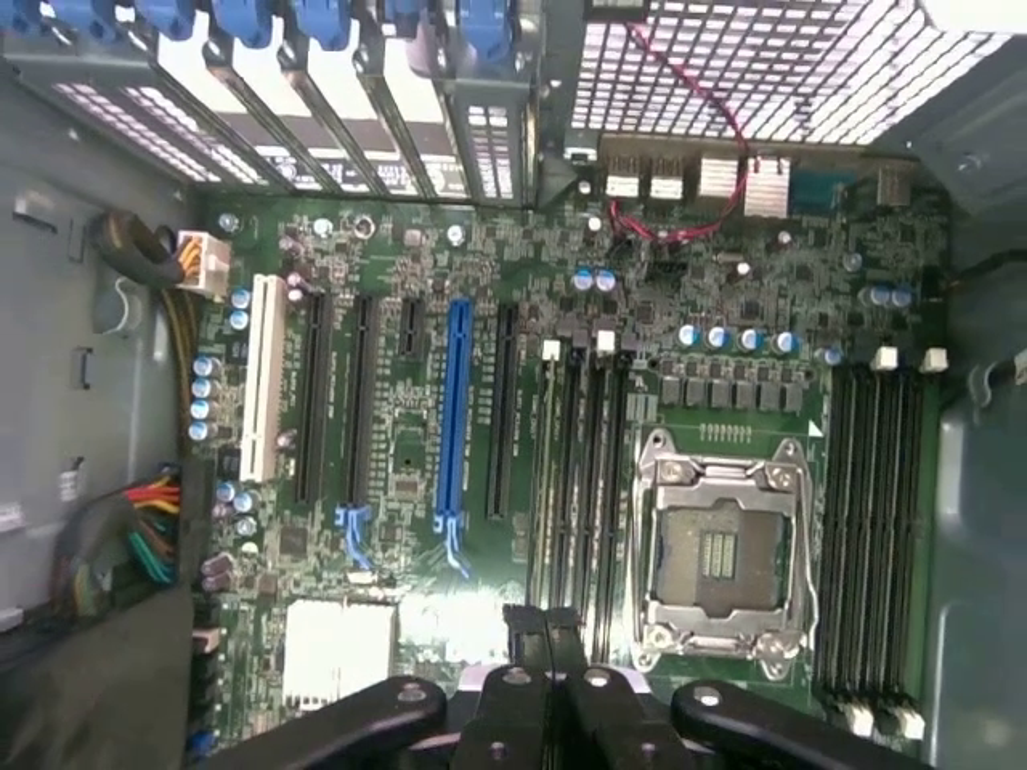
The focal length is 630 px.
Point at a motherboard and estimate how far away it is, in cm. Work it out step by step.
Location: (472, 409)
Opposite edges: (219, 470), (931, 464)
Apparent span = √((931 - 219)² + (470 - 464)²) = 712 px
True span ≈ 30.6 cm
Depth = focal length · true span / apparent span = 630 · 30.6 / 712 = 27.1 cm
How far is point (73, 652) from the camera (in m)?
0.186
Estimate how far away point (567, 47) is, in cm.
18.0
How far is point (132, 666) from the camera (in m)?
0.213
